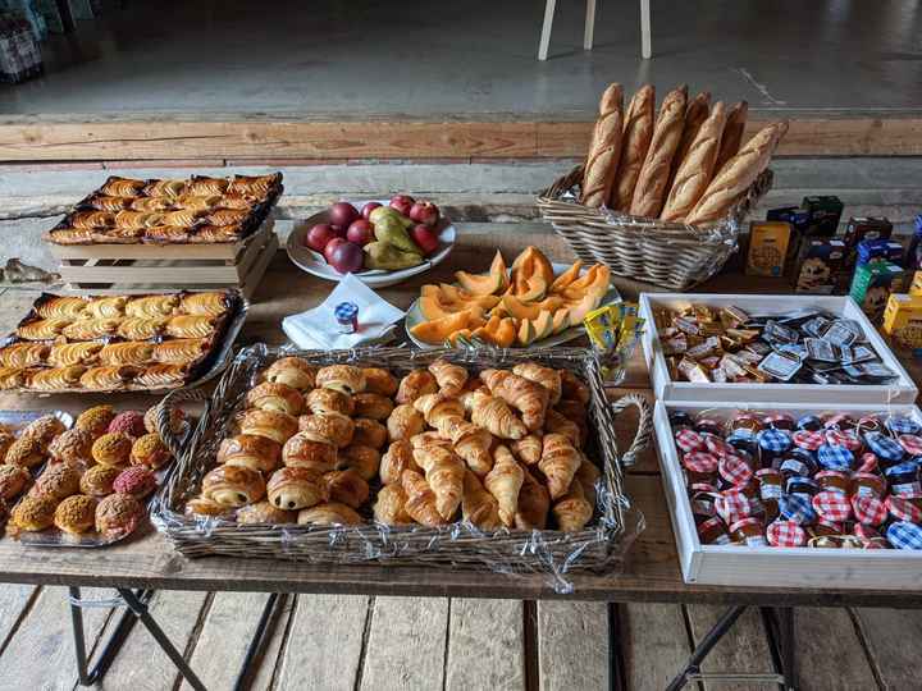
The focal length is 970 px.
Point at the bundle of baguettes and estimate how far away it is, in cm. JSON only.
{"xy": [672, 155], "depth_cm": 161.0}
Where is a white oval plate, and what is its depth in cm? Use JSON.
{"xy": [542, 343], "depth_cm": 149.8}
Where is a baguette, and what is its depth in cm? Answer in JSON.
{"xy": [660, 156], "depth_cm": 160.0}
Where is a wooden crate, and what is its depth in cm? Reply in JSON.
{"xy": [165, 265], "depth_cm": 167.9}
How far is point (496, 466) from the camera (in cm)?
119.3
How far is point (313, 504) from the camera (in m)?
1.174
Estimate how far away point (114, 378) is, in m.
1.387
